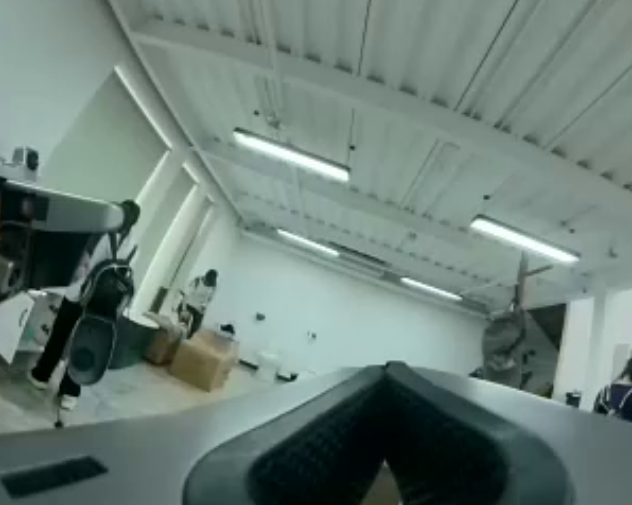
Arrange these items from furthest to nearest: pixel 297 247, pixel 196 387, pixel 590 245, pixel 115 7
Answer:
pixel 297 247 → pixel 196 387 → pixel 590 245 → pixel 115 7

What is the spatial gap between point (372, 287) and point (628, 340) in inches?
160.50

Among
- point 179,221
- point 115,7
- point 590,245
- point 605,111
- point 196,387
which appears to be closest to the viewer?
point 605,111

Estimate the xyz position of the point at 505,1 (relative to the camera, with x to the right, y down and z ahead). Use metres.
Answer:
(0.867, -1.206, 1.070)

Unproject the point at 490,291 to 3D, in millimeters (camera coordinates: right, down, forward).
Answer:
(2970, 752, 5003)

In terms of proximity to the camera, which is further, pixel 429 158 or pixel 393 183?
pixel 393 183

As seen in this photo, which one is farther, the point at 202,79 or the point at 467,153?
the point at 202,79

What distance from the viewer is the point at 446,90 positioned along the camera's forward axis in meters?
1.799

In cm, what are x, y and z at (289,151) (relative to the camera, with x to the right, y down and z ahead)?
(-25.7, -89.6, 281.7)

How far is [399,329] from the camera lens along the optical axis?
5387 mm

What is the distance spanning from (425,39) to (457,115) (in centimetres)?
61.5

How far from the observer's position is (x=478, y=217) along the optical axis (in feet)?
8.622

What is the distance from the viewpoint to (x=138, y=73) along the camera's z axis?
2.777 m

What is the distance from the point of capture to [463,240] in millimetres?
3724

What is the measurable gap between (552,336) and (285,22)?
6.323 meters

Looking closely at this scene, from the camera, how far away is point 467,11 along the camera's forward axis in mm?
1232

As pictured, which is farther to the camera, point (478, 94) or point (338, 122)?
point (338, 122)

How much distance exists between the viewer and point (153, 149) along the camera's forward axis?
12.245 feet

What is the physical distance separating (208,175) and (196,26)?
9.571 feet

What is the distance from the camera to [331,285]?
5.570m

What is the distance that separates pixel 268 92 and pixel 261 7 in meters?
0.915

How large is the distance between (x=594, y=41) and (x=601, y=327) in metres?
3.461

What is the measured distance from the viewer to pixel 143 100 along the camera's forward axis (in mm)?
3069
